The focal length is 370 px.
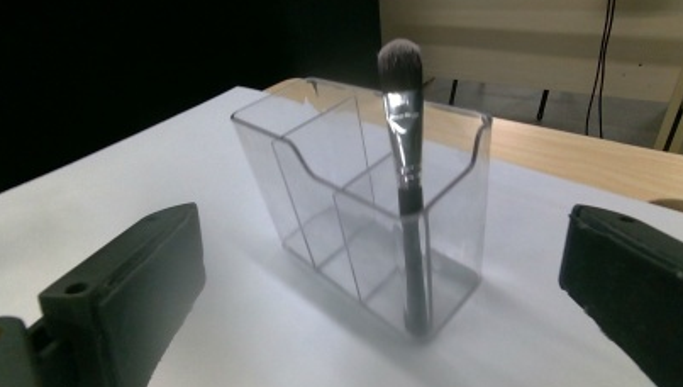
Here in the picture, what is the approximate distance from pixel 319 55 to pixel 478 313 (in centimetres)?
102.4

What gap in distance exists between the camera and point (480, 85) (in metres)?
1.94

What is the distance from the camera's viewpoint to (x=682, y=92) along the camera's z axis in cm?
103.0

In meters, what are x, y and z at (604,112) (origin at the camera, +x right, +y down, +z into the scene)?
(1.094, -0.335, 1.503)

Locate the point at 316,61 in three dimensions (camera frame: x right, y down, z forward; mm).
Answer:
(-75, -390, 1089)

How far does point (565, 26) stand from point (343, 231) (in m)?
1.29

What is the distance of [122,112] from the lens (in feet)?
2.44

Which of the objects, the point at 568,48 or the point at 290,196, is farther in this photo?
the point at 568,48

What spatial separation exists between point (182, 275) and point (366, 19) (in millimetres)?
1262

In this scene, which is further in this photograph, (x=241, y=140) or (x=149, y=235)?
(x=241, y=140)

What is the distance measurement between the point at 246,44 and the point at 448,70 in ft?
2.92

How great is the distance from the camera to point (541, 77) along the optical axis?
125.3cm

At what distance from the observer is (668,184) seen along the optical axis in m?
0.27

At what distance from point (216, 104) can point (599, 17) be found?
1.14 metres

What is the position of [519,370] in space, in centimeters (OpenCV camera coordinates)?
(8.0, 8.0, 16.4)

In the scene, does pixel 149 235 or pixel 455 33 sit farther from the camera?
pixel 455 33

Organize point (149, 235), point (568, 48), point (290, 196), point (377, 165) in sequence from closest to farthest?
point (149, 235), point (377, 165), point (290, 196), point (568, 48)

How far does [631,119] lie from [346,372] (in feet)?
5.74

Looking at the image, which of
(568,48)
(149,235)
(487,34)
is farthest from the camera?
(487,34)

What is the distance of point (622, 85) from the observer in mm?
1109

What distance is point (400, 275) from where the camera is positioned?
0.510 feet

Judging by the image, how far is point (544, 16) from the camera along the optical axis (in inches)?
44.96

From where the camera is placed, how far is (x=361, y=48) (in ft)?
3.98
